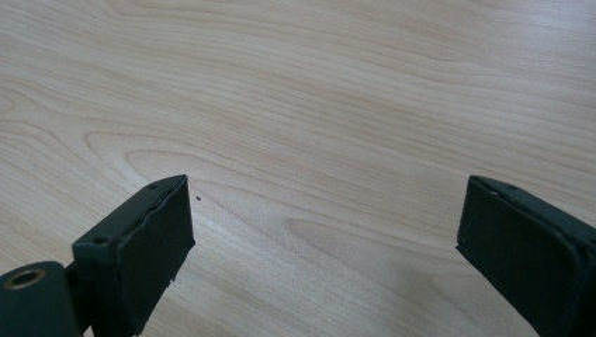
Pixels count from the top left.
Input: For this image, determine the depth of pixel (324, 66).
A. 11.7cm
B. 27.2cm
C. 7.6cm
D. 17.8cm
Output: D.
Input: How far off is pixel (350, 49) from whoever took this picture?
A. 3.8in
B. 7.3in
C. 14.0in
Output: B.
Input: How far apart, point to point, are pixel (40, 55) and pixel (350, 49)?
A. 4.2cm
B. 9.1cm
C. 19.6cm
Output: C.
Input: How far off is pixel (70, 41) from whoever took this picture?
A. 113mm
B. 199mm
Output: B.
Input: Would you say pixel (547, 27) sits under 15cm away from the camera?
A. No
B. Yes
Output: A.
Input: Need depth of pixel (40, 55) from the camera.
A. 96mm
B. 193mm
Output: B.
